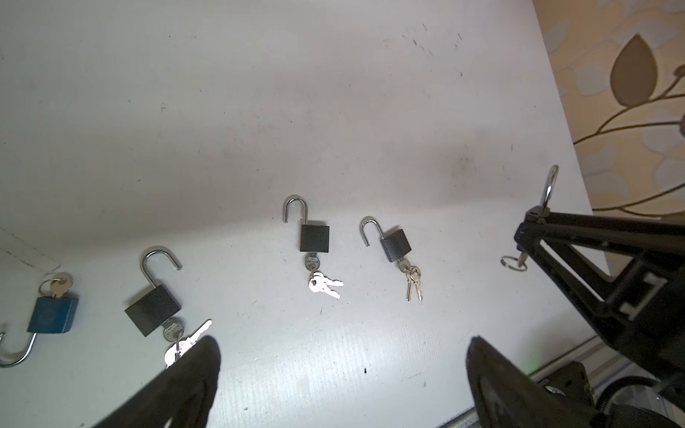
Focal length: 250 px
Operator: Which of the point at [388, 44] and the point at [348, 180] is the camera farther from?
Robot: the point at [388, 44]
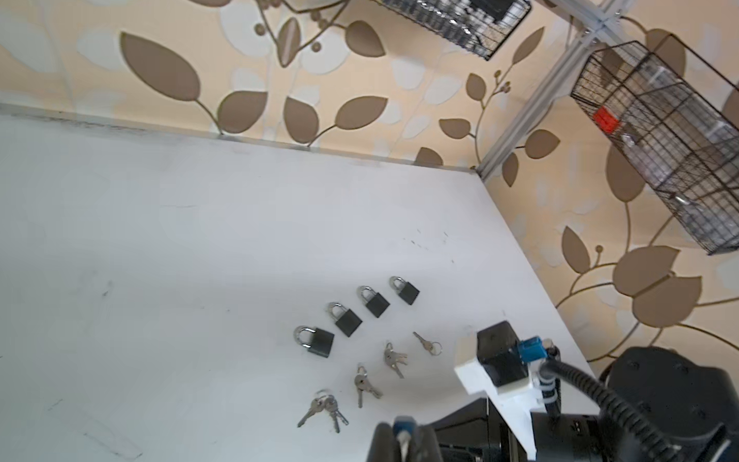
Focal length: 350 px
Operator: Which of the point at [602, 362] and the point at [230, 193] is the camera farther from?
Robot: the point at [602, 362]
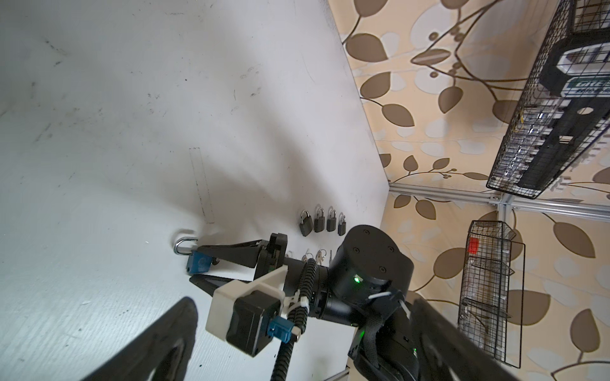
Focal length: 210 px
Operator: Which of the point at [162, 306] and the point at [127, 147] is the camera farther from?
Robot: the point at [162, 306]
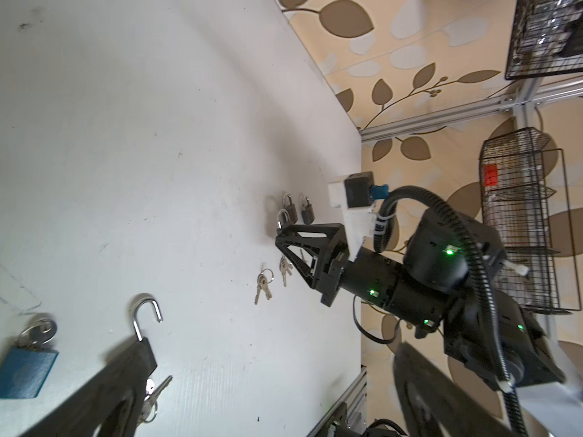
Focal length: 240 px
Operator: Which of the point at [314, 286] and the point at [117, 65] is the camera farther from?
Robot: the point at [314, 286]
